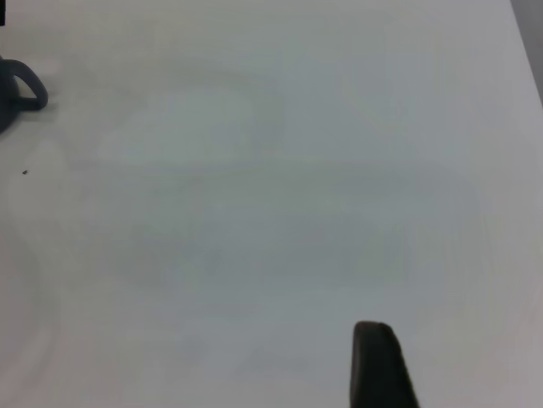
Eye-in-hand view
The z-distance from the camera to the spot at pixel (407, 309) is 0.488 m.
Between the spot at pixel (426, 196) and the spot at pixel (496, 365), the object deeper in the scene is the spot at pixel (426, 196).
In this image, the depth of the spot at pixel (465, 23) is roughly 0.652 m.
